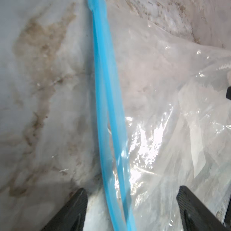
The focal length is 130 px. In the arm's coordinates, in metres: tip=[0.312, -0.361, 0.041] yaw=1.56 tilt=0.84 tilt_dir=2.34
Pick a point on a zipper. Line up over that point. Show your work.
Zipper: pixel (107, 100)
Going straight down, the gripper lands at: (112, 185)
Offset right in the image ≈ -0.008 m
Offset up in the image ≈ 0.069 m
Image right, in the arm's axes = (cos(yaw), sin(yaw)) = (cos(1.56), sin(1.56)) = (0.011, 1.000)
Image up, in the arm's axes = (-sin(yaw), cos(yaw)) = (-1.000, 0.011)
Move = offset right · image right + offset up · image up = -0.008 · (0.011, 1.000) + 0.069 · (-1.000, 0.011) = (-0.069, -0.007) m
Target = tip + move = (0.312, -0.361) + (-0.069, -0.007) = (0.243, -0.368) m
Distance to move = √((-0.069)² + (-0.007)²) = 0.069 m
Lined up already (within 0.02 m)? 0.069 ≥ 0.02, so no
